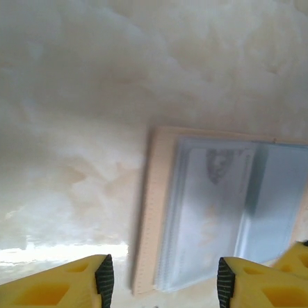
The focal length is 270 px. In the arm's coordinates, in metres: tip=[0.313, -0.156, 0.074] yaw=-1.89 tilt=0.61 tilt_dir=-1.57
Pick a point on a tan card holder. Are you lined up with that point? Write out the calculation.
Tan card holder: pixel (155, 209)
Going straight down, the gripper lands at: (101, 207)
Offset right in the image ≈ 0.033 m
Offset up in the image ≈ -0.009 m
Image right, in the arm's axes = (cos(yaw), sin(yaw)) = (cos(-1.89), sin(-1.89)) = (-0.314, -0.949)
Image up, in the arm's axes = (-sin(yaw), cos(yaw)) = (0.949, -0.314)
Move = offset right × image right + offset up × image up = 0.033 × (-0.314, -0.949) + (-0.009) × (0.949, -0.314) = (-0.019, -0.028) m
New position = tip + move = (0.313, -0.156) + (-0.019, -0.028) = (0.294, -0.184) m
Length of the move = √((-0.019)² + (-0.028)²) = 0.034 m
Lined up (within 0.02 m)? 0.034 ≥ 0.02, so no
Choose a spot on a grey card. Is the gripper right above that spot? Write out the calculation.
Grey card: pixel (206, 209)
Going straight down, the gripper lands at: (101, 207)
Offset right in the image ≈ 0.072 m
Offset up in the image ≈ -0.017 m
Image right, in the arm's axes = (cos(yaw), sin(yaw)) = (cos(-1.89), sin(-1.89)) = (-0.314, -0.949)
Image up, in the arm's axes = (-sin(yaw), cos(yaw)) = (0.949, -0.314)
Move = offset right × image right + offset up × image up = 0.072 × (-0.314, -0.949) + (-0.017) × (0.949, -0.314) = (-0.039, -0.063) m
New position = tip + move = (0.313, -0.156) + (-0.039, -0.063) = (0.274, -0.219) m
Length of the move = √((-0.039)² + (-0.063)²) = 0.074 m
Lined up (within 0.02 m)? 0.074 ≥ 0.02, so no
